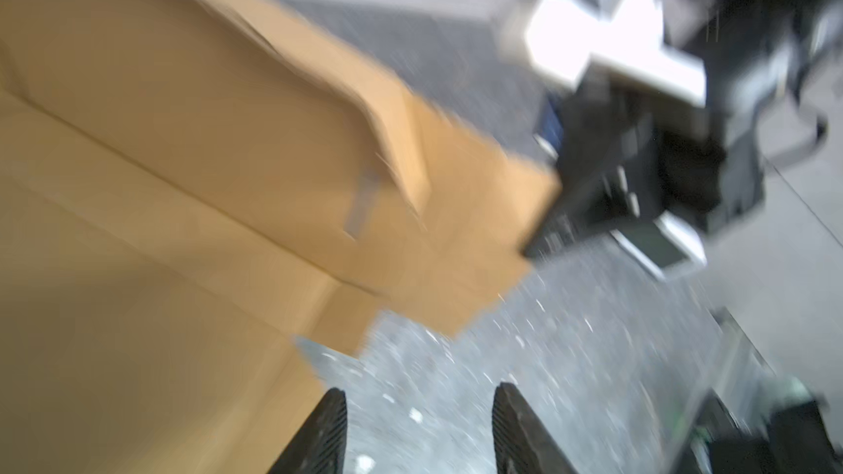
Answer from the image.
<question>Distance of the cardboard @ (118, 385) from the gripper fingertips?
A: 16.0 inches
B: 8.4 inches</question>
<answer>B</answer>
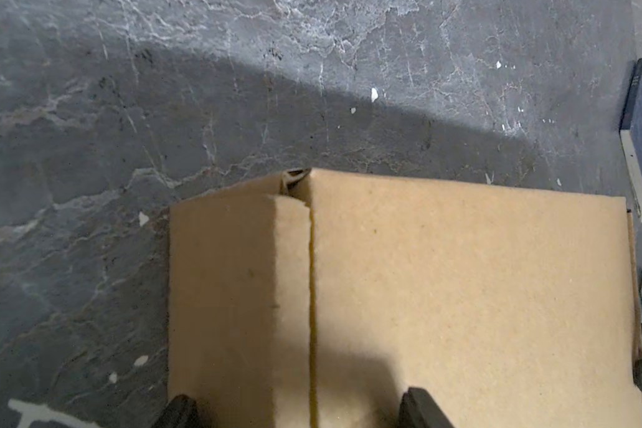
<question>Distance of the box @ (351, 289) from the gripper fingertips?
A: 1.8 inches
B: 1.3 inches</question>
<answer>B</answer>
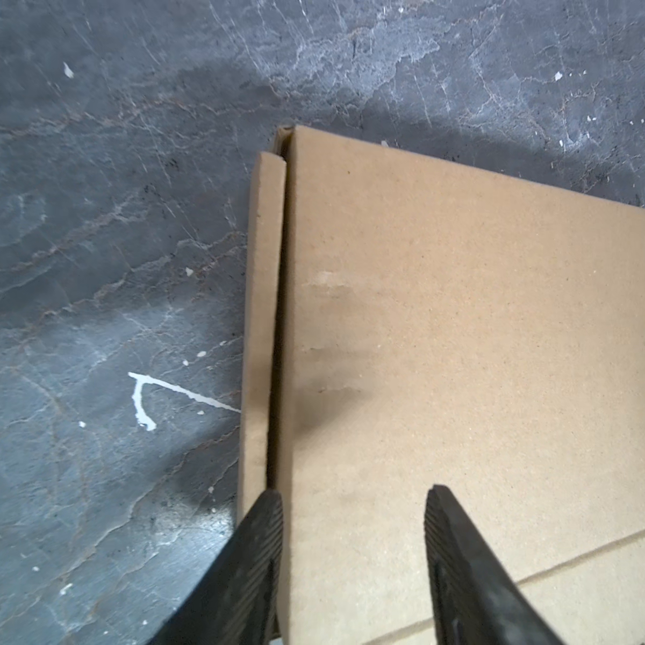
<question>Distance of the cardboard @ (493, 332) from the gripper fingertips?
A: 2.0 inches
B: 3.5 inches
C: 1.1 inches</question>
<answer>B</answer>
